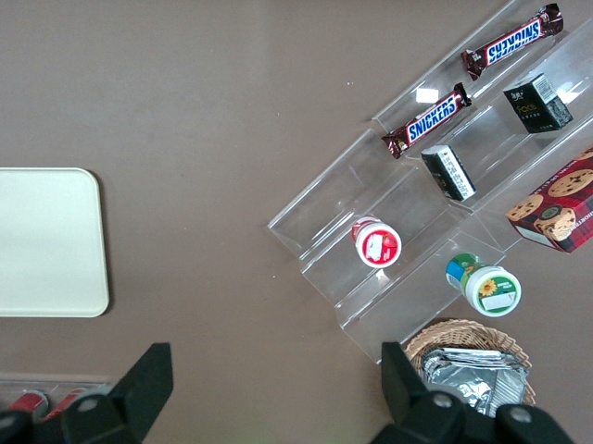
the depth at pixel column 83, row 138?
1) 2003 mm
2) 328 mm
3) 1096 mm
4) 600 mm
4
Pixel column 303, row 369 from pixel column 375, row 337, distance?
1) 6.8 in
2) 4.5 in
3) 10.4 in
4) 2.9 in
1
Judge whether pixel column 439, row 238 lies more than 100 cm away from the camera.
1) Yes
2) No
2
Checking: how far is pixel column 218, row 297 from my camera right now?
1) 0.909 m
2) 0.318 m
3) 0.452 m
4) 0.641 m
4
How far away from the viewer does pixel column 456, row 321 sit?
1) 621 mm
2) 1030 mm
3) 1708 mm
1
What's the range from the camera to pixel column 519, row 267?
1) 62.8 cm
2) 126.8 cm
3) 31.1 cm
1
